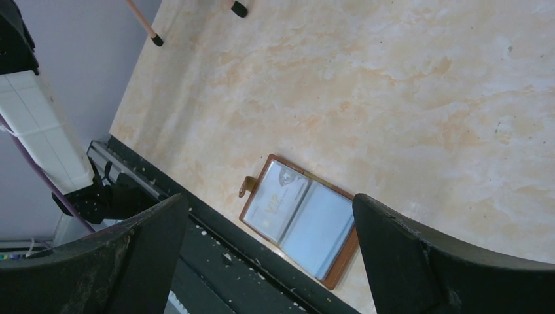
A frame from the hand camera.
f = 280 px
- how far from the card holder at x=300, y=219 are the gripper tips right now
[centimetres] Leave out the unit.
= 20.6
